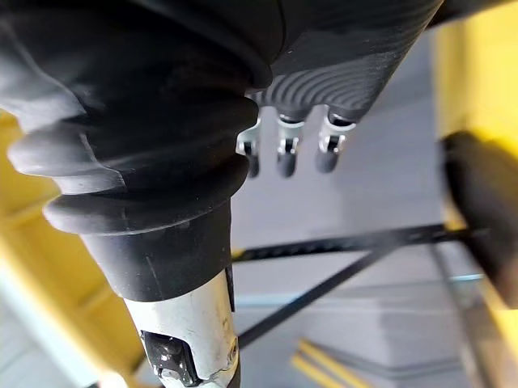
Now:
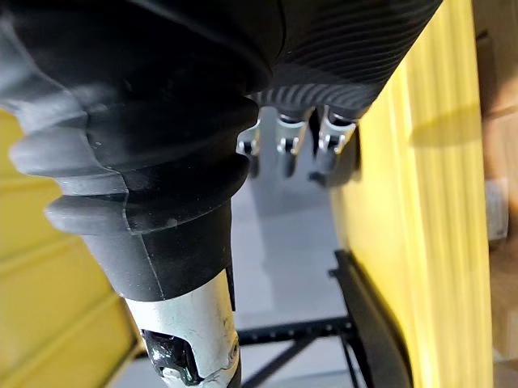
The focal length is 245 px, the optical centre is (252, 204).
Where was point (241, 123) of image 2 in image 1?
on the gripper
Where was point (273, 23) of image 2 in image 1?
on the gripper
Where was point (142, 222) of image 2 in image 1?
on the gripper
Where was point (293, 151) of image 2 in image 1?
on the gripper
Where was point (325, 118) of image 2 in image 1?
on the gripper
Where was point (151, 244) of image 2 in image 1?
on the gripper
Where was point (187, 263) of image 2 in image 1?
on the gripper
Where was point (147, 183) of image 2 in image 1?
on the gripper
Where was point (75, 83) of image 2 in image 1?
on the gripper
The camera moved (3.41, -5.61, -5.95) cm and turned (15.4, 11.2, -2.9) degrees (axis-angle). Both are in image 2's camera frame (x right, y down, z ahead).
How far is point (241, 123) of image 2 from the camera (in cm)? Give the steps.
Match in image 1: it moves with the camera, so can't triangulate
Depth ≈ 6.7 cm
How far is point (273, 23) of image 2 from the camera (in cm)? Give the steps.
Match in image 1: it moves with the camera, so can't triangulate
Depth ≈ 5.8 cm
